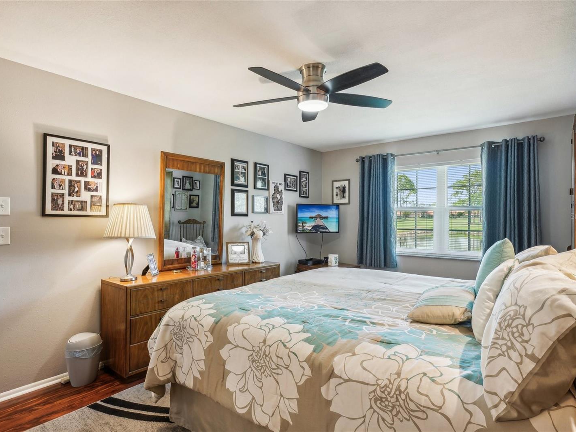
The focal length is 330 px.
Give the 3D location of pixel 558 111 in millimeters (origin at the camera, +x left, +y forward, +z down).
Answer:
(-2931, 3586, -1136)

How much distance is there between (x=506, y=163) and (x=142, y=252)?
4235 millimetres

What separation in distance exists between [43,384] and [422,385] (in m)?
2.92

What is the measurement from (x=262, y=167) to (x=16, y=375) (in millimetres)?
3353

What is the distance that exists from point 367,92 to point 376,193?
6.93 ft

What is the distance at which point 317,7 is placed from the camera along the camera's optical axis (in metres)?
1.84

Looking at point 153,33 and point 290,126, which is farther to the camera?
point 290,126

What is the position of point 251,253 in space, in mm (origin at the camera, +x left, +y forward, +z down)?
(476, 4203, 490)

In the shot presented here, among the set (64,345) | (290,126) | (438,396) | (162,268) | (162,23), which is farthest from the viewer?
(290,126)

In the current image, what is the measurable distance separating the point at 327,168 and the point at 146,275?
141 inches

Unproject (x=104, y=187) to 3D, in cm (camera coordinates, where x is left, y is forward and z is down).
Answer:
(170, 298, -26)

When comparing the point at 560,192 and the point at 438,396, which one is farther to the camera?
the point at 560,192

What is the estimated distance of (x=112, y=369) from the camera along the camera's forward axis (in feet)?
9.23

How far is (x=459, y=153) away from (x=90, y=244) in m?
4.48

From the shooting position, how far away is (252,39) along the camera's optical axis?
2.16 meters

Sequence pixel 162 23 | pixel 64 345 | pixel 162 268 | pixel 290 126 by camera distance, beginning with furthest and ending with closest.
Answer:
pixel 290 126 → pixel 162 268 → pixel 64 345 → pixel 162 23

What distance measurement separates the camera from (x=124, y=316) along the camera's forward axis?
2.67 meters

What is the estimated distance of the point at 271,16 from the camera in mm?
1917

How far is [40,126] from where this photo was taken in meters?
2.60

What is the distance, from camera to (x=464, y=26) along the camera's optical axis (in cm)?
203

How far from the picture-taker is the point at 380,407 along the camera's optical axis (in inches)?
47.8

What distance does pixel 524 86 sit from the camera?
2.94 metres

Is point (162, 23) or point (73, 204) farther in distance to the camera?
point (73, 204)
